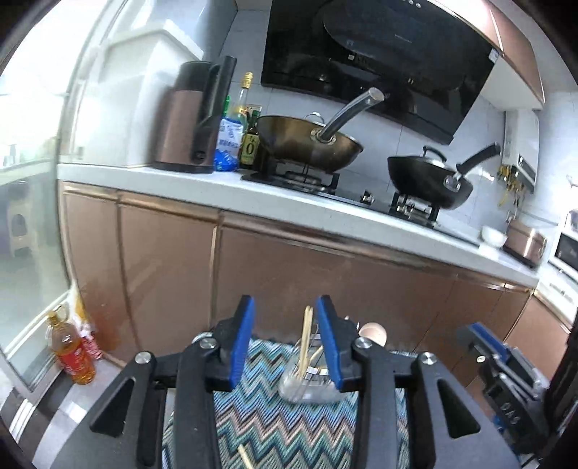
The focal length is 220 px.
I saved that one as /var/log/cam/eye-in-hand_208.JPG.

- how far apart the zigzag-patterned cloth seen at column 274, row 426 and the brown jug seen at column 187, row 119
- 0.605 meters
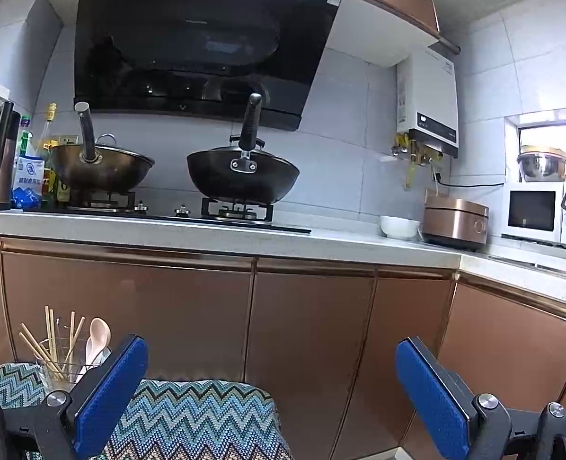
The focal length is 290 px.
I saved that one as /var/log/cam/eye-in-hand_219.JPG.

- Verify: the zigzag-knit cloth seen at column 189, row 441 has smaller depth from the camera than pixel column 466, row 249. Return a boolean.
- True
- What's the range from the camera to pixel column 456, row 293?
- 0.734 meters
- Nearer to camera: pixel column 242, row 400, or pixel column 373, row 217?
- Pixel column 242, row 400
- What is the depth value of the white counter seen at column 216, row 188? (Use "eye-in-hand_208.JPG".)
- 0.366 meters
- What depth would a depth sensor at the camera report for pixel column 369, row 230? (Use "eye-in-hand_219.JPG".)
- 1.295 meters
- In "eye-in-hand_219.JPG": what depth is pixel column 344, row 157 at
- 1.230 meters
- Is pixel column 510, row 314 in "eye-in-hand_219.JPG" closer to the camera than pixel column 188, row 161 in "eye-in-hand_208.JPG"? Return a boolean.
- False
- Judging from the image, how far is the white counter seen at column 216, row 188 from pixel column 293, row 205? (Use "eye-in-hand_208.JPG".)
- 0.138 meters
